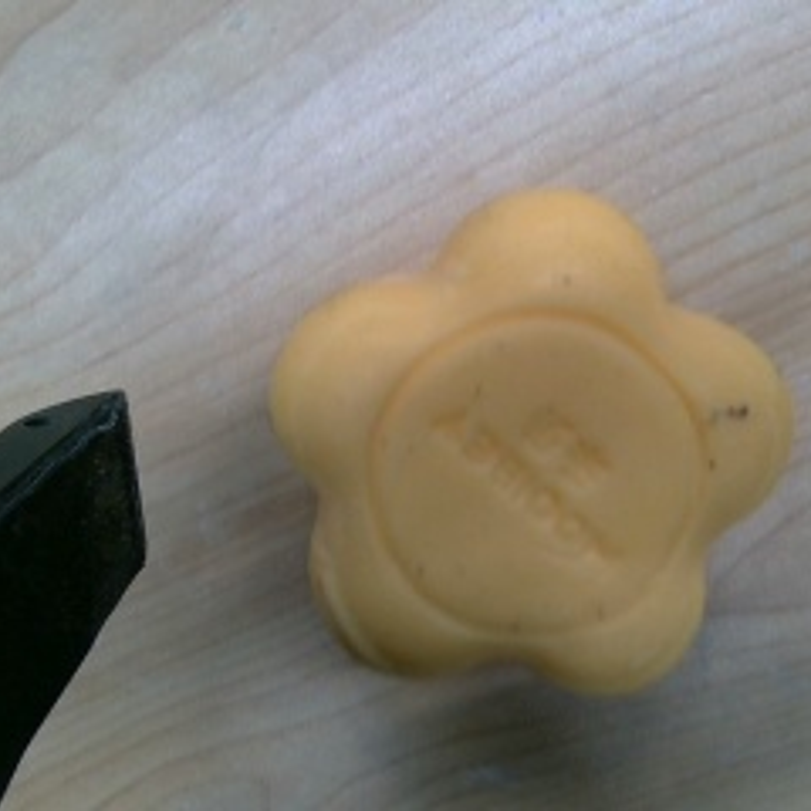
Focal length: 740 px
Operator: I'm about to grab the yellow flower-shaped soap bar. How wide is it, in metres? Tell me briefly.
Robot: That'd be about 0.059 metres.
